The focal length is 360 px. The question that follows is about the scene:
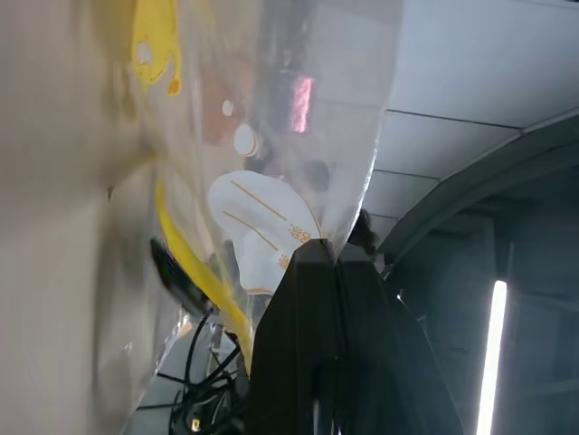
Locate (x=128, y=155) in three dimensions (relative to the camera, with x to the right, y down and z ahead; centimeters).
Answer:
(-8.3, -3.4, 18.4)

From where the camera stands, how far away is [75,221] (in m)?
0.15

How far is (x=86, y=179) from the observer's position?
0.501 feet

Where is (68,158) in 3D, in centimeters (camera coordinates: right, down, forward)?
(-8.6, -2.4, 13.8)

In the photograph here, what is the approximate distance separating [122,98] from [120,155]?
28 millimetres

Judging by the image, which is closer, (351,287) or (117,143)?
(351,287)

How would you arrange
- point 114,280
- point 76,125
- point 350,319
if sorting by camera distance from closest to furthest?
1. point 350,319
2. point 76,125
3. point 114,280

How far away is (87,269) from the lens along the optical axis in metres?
0.17

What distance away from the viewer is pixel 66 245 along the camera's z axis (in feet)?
0.47

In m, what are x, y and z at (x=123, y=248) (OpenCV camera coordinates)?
(-0.093, 0.015, 0.200)

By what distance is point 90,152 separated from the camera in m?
0.15

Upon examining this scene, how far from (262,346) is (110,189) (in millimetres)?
144

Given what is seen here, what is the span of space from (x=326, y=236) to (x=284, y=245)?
0.03 meters

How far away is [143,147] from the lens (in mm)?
195

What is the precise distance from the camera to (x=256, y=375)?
0.205 feet

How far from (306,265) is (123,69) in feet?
0.47

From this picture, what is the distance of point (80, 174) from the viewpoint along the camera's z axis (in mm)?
147

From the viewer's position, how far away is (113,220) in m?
0.19

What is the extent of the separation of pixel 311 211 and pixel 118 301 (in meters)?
0.15

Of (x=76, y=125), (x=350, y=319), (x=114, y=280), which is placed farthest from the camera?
(x=114, y=280)

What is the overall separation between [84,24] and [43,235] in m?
0.08

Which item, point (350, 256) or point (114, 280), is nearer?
point (350, 256)

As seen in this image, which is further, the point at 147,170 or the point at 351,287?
the point at 147,170
